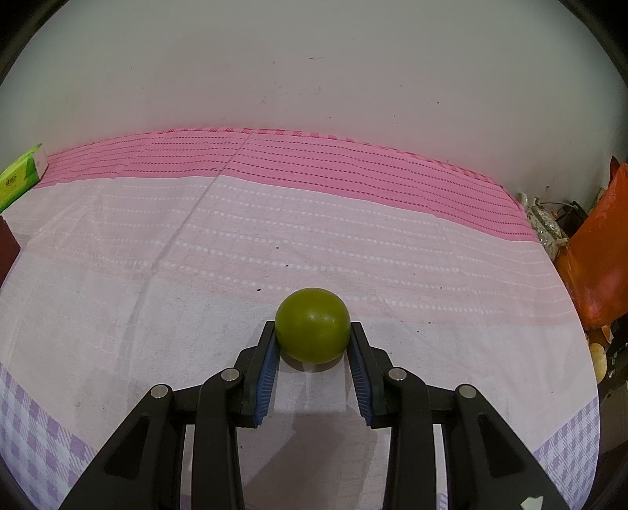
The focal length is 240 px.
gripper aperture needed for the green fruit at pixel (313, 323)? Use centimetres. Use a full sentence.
The green fruit at pixel (313, 323) is approximately 3.3 centimetres in width.
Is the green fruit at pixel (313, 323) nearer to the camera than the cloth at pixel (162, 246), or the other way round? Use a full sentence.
Between the cloth at pixel (162, 246) and the green fruit at pixel (313, 323), the lens is nearest to the green fruit.
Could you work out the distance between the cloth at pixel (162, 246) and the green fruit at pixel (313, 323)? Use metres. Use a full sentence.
Measured point to point, the cloth at pixel (162, 246) and the green fruit at pixel (313, 323) are 0.127 metres apart.
